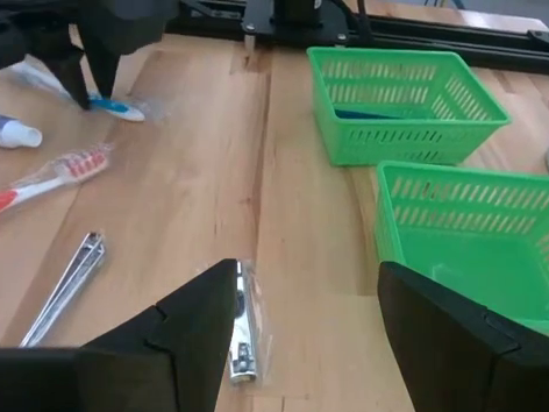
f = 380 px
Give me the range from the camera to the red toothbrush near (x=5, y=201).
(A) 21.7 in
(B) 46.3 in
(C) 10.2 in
C
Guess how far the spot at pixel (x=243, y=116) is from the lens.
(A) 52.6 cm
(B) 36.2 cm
B
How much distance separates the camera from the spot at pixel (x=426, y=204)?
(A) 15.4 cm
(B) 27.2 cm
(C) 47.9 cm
B
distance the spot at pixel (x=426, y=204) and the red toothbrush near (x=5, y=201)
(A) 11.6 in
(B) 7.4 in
A
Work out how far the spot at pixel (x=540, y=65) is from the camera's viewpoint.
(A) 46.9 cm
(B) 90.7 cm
A
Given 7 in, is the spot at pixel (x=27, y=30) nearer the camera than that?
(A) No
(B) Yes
A
